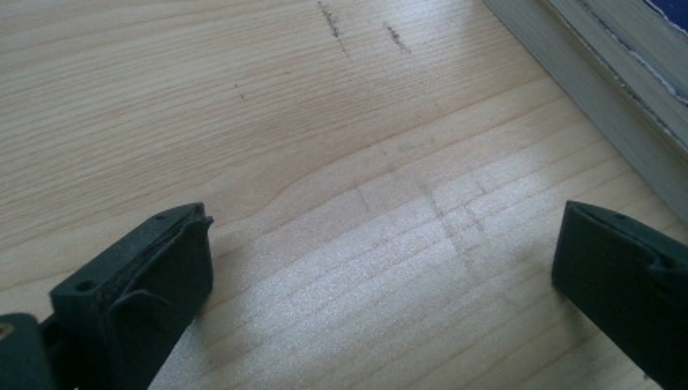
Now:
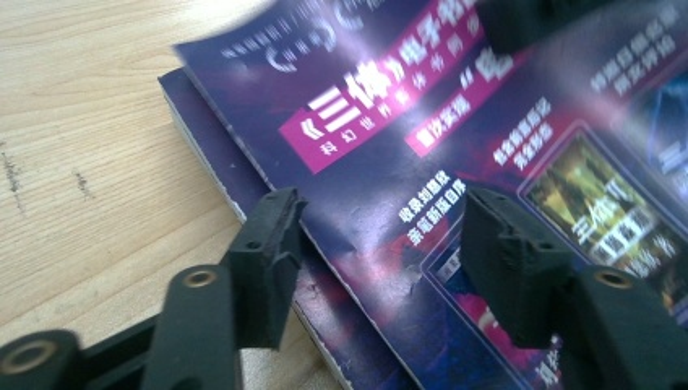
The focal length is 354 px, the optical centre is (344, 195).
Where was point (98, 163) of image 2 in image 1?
[406, 20]
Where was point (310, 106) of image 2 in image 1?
out of view
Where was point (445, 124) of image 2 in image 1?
out of view
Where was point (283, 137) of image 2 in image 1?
out of view
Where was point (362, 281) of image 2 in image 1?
out of view
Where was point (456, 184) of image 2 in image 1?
out of view
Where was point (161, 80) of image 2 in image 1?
out of view
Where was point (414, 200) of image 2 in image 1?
out of view
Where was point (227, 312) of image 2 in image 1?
on the gripper
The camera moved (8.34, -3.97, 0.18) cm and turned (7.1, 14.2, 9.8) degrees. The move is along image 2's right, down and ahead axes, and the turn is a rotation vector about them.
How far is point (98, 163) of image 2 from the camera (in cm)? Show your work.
Match in image 1: (406, 20)
Lens distortion: small
Without the rotation = (406, 20) rotated by (-7.1, -14.2, -9.8) degrees = (292, 72)
Disparity in x = 292 - 98 = 194 px
Pixels from centre = 292 - 344 = -52 px
Depth = (focal length * move right - pixels from centre * move ahead) / disparity = (354 * 8.34 - (-52) * 0.18) / 194 = (2952.36 - (-9.36)) / 194 = 2961.72 / 194 = 15.3 cm
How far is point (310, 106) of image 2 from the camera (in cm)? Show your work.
Match in image 1: out of view, so can't triangulate
Depth by eye: about 13.0 cm
